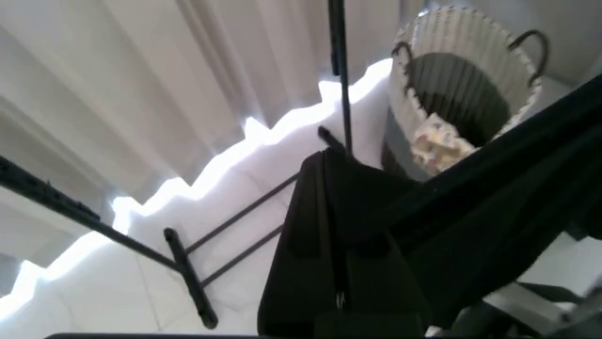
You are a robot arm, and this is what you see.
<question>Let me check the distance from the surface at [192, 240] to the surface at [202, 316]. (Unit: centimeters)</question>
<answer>28.2 cm</answer>
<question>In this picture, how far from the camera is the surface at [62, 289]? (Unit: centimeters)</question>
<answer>108.0 cm</answer>
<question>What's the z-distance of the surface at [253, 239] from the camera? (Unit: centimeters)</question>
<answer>109.2 cm</answer>
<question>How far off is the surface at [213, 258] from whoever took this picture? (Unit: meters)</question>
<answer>1.076 m</answer>
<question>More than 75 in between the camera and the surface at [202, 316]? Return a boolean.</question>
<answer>False</answer>
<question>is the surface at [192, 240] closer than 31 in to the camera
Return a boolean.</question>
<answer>False</answer>
